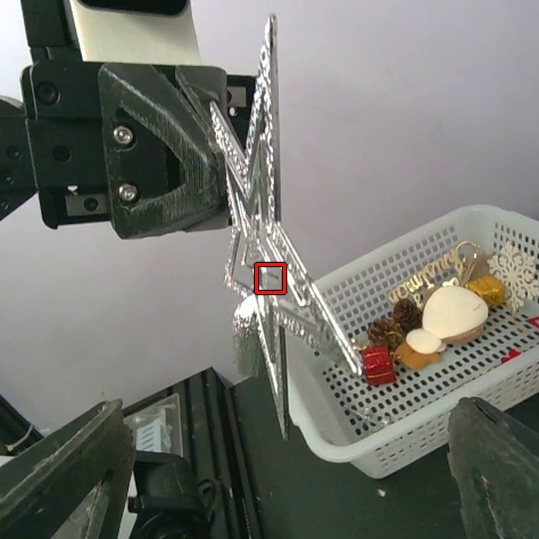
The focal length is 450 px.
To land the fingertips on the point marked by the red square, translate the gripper 0.2 in left, 1.1 in up and 0.4 in forward.
